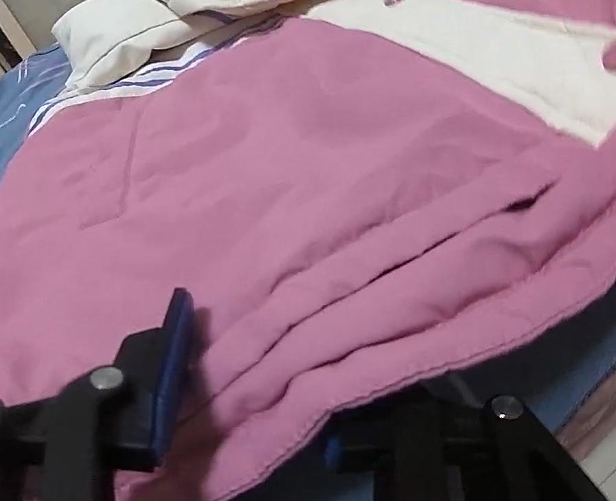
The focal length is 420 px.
Prompt: i need the depth for the cream-white placket at <517, 58>
[A] 16.0 cm
[B] 6.2 cm
[C] 10.0 cm
[D] 3.9 cm
Response: A

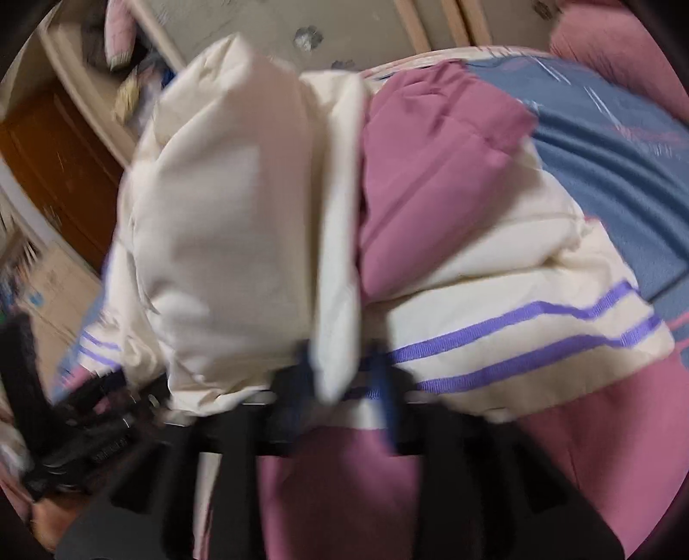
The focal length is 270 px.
Prompt: i need the depth for the point at <327, 399>
[A] 9.7 cm
[B] 6.2 cm
Response: A

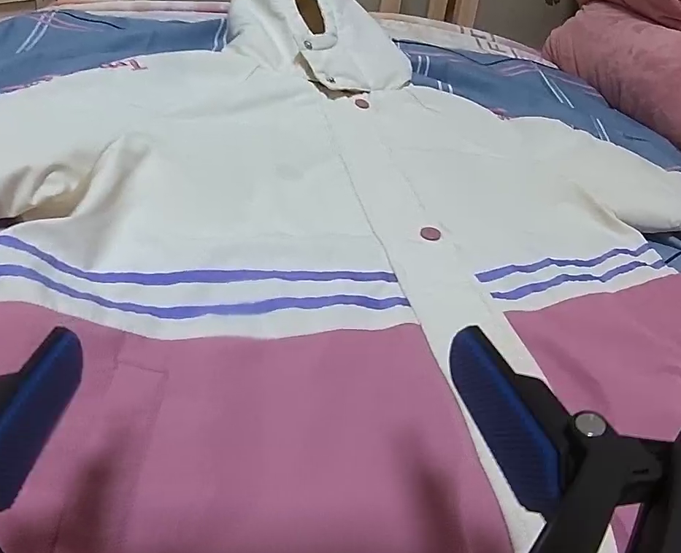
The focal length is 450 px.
Prompt: i need the depth for the point at <567, 172>
[A] 39.9 cm
[B] 72.3 cm
Response: A

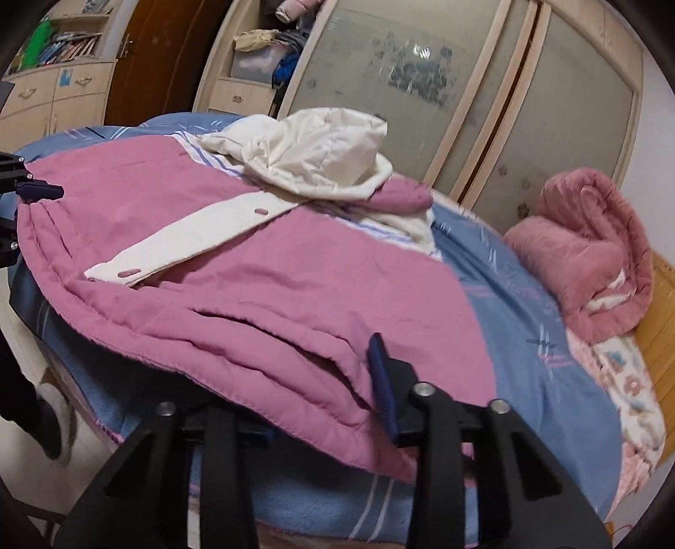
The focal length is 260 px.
Prompt: i need the depth for the point at <170, 226>
[A] 17.6 cm
[B] 65.6 cm
[C] 34.0 cm
Response: A

